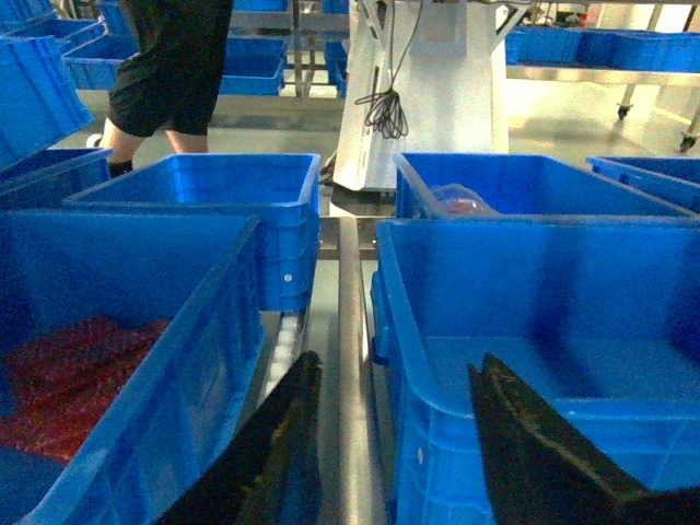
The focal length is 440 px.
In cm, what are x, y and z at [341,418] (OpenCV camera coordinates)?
(-1.7, 14.4, 44.0)

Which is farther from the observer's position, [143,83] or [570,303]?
[143,83]

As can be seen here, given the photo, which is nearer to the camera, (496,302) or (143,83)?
(496,302)

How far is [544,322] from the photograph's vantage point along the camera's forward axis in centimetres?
56.8

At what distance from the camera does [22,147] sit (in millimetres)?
692

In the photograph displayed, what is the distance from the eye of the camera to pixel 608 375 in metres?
0.518

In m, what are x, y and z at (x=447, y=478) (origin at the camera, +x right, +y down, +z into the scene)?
(0.048, 0.111, 0.238)

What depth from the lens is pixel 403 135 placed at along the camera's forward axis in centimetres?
130.1

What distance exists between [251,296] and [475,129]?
1.055 metres

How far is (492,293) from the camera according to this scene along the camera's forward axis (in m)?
0.550

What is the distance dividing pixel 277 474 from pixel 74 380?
0.443m

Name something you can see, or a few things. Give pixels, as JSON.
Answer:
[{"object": "blue box", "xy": [132, 362]}, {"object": "steel rail", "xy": [350, 327]}]

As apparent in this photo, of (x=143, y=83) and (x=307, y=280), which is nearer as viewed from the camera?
(x=307, y=280)

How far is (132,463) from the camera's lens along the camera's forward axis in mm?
221

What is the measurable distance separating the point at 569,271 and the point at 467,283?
0.124 m

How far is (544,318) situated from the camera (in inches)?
22.25

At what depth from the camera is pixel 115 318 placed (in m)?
0.574

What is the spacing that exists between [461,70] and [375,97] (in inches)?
10.42
